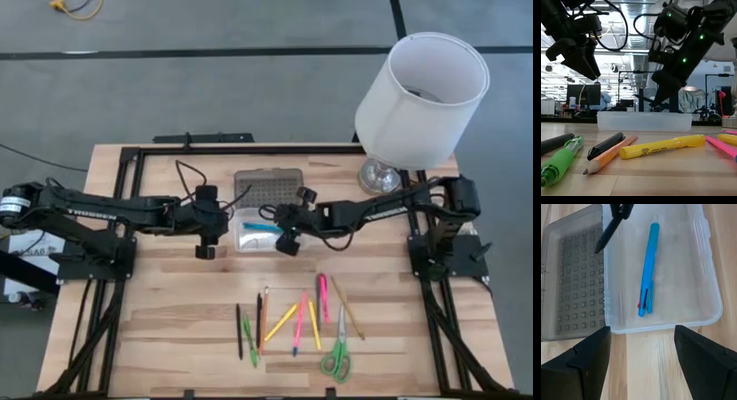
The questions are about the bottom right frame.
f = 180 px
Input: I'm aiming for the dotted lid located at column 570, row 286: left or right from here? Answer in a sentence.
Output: Horizontally, the dotted lid located at column 570, row 286 is offset from the gripper to the left.
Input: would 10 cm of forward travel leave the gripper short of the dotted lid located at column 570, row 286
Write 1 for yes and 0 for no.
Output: 1
